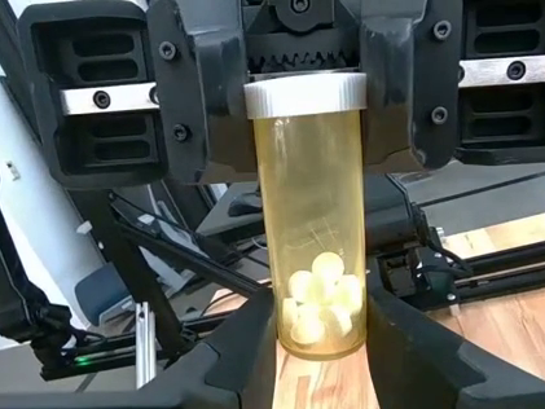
width check, the yellow bottle at x=304, y=108 vs 3.6 centimeters: is it wider
Reply YES or NO.

NO

How much length does the yellow bottle at x=304, y=108 have?

6.2 centimeters

For this image, determine the depth of the yellow bottle at x=304, y=108.

8.5 centimeters

